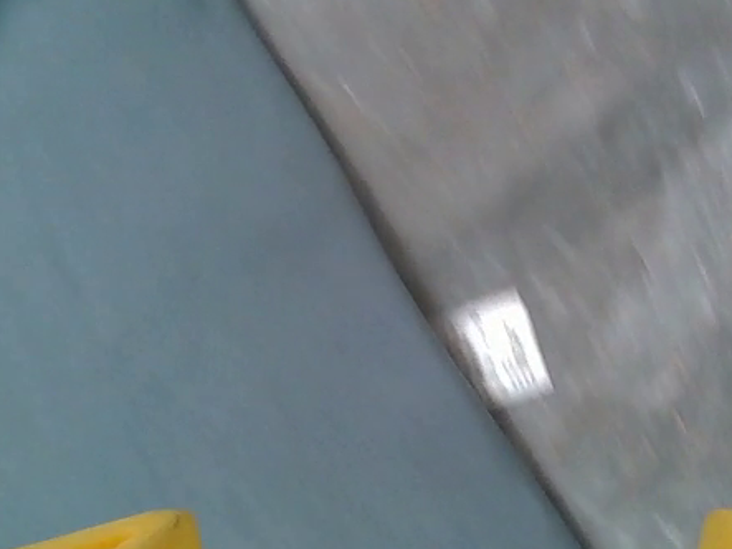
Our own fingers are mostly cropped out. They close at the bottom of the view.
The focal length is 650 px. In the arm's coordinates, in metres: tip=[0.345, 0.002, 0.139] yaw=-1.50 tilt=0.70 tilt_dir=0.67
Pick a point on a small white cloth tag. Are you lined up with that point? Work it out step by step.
Small white cloth tag: pixel (501, 349)
Spot straight below the gripper: (613, 446)
Offset right in the picture ≈ -0.036 m
Offset up in the picture ≈ 0.031 m
Picture right, in the arm's axes = (cos(yaw), sin(yaw)) = (cos(-1.50), sin(-1.50)) = (0.071, -0.997)
Picture up, in the arm's axes = (-sin(yaw), cos(yaw)) = (0.997, 0.071)
Move = offset right * picture right + offset up * picture up = -0.036 * (0.071, -0.997) + 0.031 * (0.997, 0.071) = (0.028, 0.038) m
Target = tip + move = (0.345, 0.002) + (0.028, 0.038) = (0.373, 0.040) m
Distance to move = sqrt(0.028^2 + 0.038^2) = 0.047 m
Lined up (within 0.02 m)? 0.047 >= 0.02, so no
